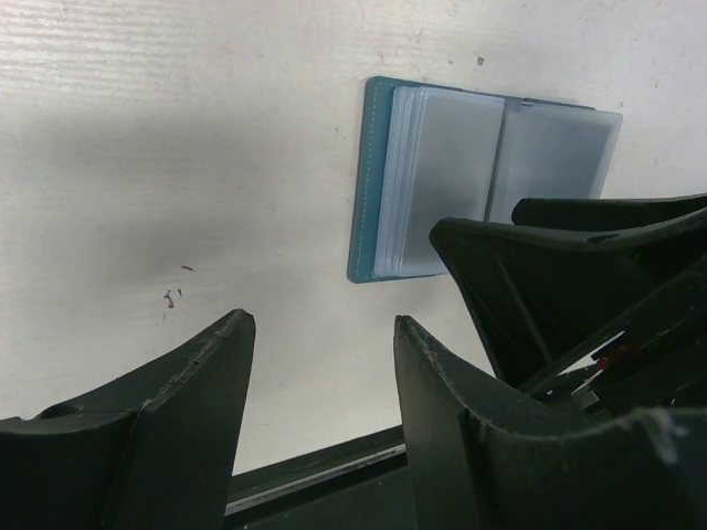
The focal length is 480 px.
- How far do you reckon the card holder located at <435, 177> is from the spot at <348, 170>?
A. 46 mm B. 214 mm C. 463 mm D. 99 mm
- A.
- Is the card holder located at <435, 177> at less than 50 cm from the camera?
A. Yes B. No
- A.
